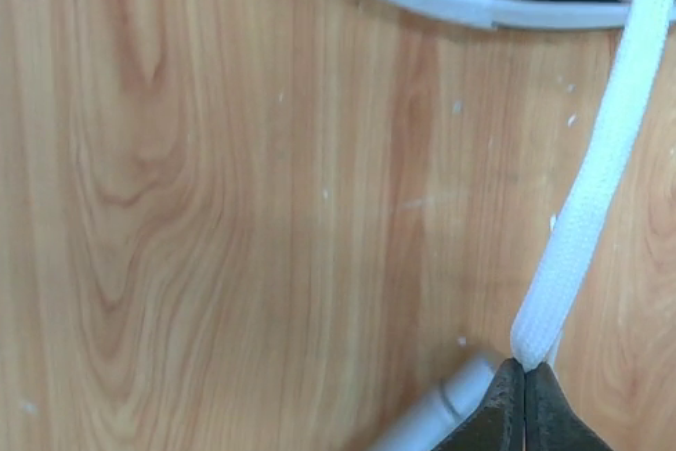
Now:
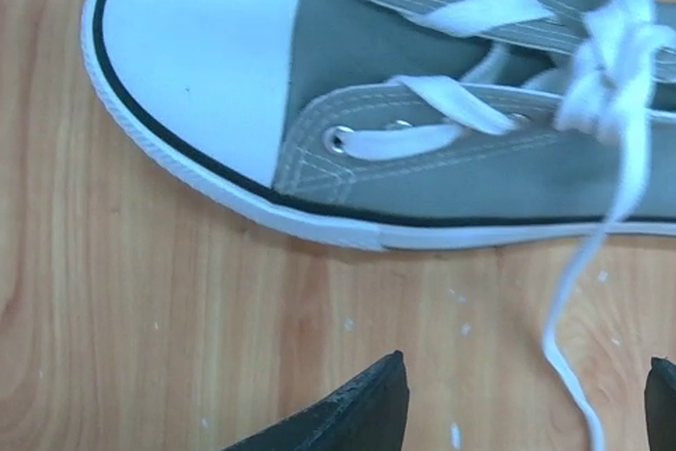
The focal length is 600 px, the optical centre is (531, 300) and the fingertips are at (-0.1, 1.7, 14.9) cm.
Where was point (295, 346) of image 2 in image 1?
[405, 126]
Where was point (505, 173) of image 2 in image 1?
out of view
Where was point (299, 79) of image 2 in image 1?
out of view
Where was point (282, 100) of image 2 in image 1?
out of view
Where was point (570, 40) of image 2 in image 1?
out of view
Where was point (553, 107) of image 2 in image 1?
out of view
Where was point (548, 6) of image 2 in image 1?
out of view
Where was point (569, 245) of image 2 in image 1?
out of view
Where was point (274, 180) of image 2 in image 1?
out of view
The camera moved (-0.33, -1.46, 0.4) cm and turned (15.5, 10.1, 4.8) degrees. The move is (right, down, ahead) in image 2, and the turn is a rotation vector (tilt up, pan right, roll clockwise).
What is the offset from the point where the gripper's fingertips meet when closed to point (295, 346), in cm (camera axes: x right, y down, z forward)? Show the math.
In image 1: (405, 126)
Lens distortion: small
Without the rotation = (405, 126) rotated by (-15.5, -10.1, -4.8) degrees = (288, 304)
Disparity in y = 304 − 346 = -42 px
Pixels from centre = 304 − 300 = 4 px
Depth = (focal length × move down − pixels from centre × move ahead) ÷ disparity = (600 × (-1.46) − 4 × 0.4) ÷ (-42) = (-876 − 1.6) ÷ (-42) = -877.6 ÷ (-42) = 20.9 cm
Right of the camera = (x − centre x) × depth ÷ focal length = (295 − 531) × 20.9 ÷ 600 = -8.2 cm
Down from the camera = (y − centre y) × depth ÷ focal length = (346 − 300) × 20.9 ÷ 600 = 1.6 cm
Offset = (right, down, depth) − fingertips = (-8.2, 1.6, 20.9) − (-0.1, 1.7, 14.9) = (-8.1, -0.1, 6.0) cm
Between the fingers? no
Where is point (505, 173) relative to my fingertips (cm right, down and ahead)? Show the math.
In image 1: out of view, so can't triangulate
Depth ≈ 18.3 cm
Right of the camera = (x − centre x) × depth ÷ focal length = (505 − 531) × 18.3 ÷ 600 = -0.8 cm
Down from the camera = (y − centre y) × depth ÷ focal length = (173 − 300) × 18.3 ÷ 600 = -3.9 cm
Offset = (right, down, depth) − fingertips = (-0.8, -3.9, 18.3) − (-0.1, 1.7, 14.9) = (-0.7, -5.6, 3.4) cm
Between the fingers? no
